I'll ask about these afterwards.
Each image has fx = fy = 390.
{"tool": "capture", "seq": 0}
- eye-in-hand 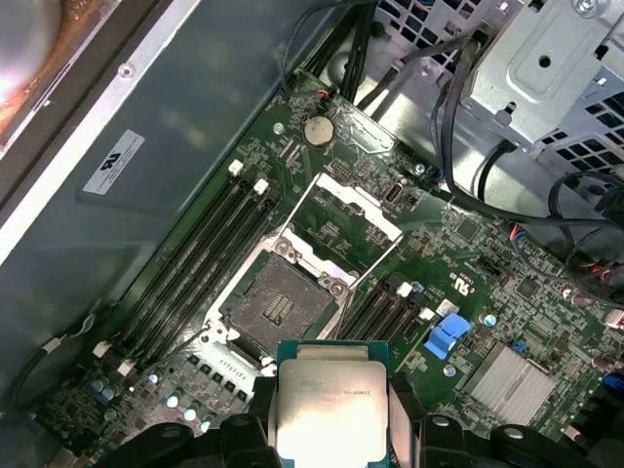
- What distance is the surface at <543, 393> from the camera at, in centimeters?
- 26 cm
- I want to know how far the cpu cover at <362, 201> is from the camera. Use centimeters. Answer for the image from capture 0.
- 27 cm
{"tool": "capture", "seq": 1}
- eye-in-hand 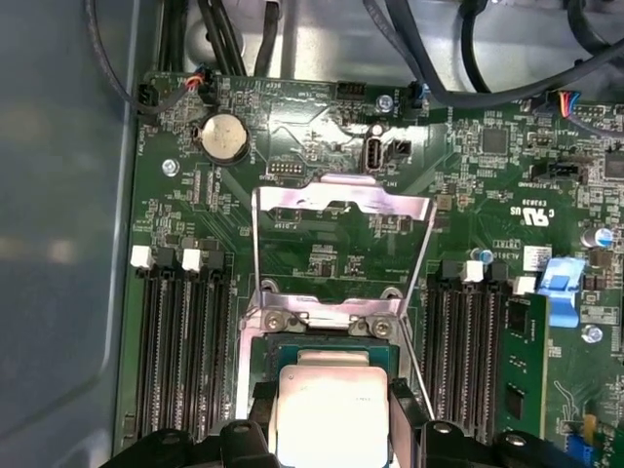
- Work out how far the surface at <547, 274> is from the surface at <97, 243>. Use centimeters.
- 19 cm
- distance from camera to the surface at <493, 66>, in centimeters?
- 19 cm
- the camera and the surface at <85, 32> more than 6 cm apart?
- yes
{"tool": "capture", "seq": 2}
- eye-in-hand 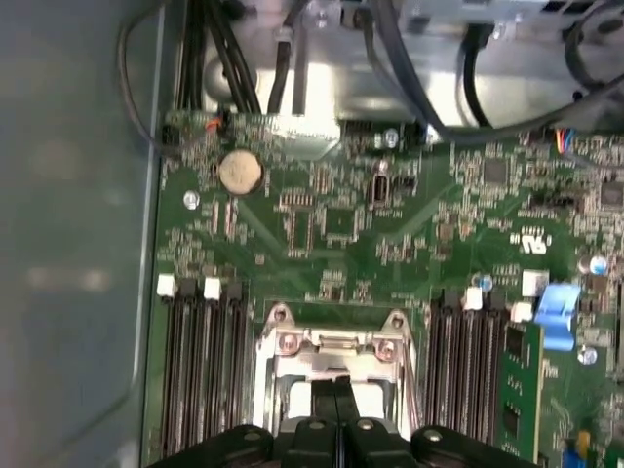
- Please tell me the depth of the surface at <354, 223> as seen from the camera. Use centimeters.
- 19 cm
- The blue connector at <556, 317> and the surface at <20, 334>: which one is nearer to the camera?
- the surface at <20, 334>
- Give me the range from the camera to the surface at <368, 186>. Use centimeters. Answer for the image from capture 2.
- 19 cm
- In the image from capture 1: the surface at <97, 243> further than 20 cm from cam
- no
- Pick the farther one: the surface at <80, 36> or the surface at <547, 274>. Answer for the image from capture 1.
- the surface at <547, 274>
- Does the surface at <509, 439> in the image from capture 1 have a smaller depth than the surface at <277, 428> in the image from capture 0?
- yes
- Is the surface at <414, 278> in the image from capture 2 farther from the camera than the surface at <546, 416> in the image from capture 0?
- no
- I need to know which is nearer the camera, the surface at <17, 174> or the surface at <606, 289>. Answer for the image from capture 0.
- the surface at <17, 174>
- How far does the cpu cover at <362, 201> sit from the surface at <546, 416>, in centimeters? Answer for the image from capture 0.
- 20 cm
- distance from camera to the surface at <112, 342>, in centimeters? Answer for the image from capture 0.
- 25 cm
